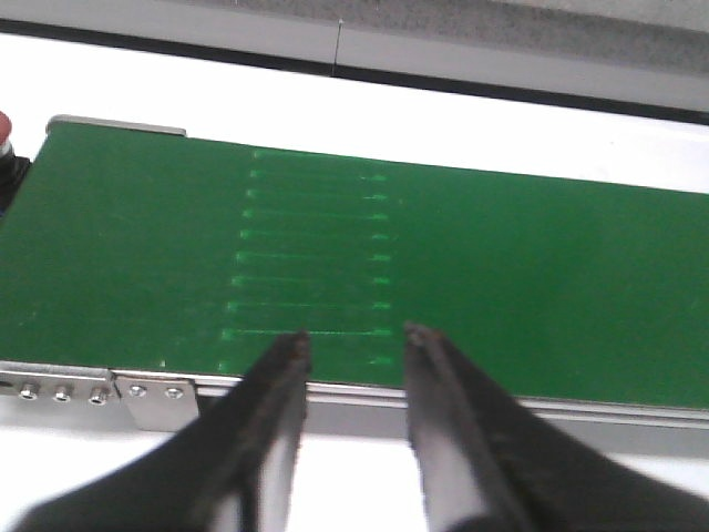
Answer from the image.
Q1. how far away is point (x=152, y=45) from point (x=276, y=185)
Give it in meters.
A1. 0.250

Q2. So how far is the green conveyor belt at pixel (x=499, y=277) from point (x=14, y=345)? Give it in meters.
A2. 0.233

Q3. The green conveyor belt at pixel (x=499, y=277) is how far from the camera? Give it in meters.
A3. 0.295

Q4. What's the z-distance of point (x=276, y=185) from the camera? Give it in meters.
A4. 0.313

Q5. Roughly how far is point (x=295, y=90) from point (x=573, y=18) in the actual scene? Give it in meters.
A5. 0.231

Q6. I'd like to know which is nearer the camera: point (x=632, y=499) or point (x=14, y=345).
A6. point (x=632, y=499)

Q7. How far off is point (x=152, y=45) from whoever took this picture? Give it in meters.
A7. 0.476

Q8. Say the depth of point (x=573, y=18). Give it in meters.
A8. 0.432

